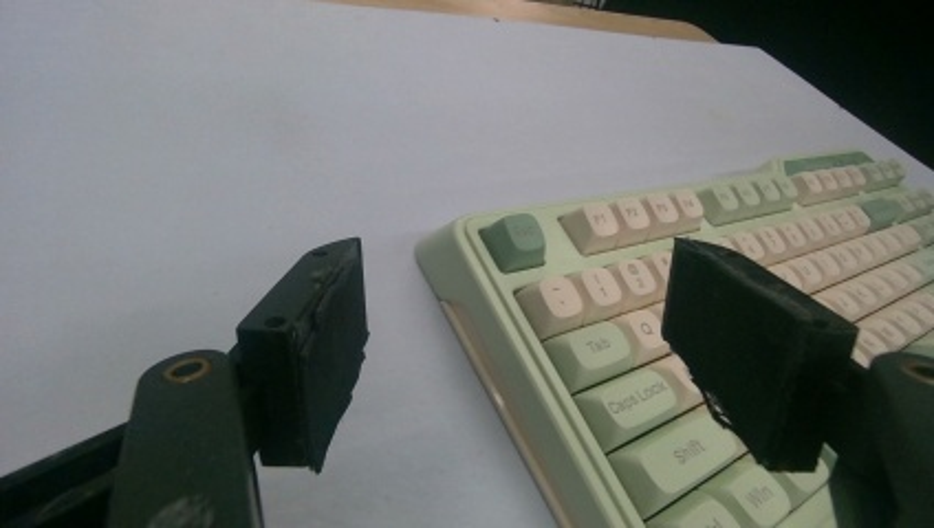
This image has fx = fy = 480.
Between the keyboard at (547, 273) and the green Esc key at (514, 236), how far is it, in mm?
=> Around 19 millimetres.
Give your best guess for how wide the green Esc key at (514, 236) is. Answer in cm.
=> Somewhere near 2 centimetres.
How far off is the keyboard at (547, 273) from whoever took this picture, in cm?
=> Its depth is about 17 centimetres.
